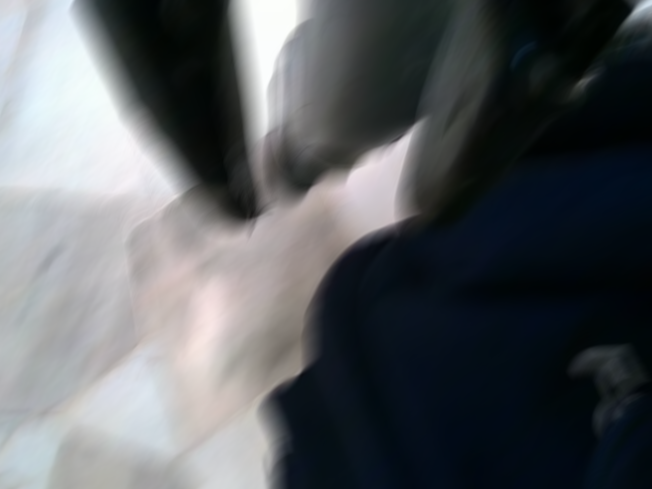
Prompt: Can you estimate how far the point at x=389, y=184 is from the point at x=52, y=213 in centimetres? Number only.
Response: 49.7

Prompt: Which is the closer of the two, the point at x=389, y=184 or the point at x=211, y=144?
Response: point at x=211, y=144

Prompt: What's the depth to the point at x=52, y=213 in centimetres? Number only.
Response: 56.8

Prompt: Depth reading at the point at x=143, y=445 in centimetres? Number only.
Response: 60.7

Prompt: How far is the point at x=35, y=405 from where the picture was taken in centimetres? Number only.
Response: 58.6

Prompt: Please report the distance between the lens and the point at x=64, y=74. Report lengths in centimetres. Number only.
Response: 56.2

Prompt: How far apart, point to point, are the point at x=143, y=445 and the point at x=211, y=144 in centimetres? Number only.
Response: 68.0

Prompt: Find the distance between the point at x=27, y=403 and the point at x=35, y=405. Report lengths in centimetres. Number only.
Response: 1.1

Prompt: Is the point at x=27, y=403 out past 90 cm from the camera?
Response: no

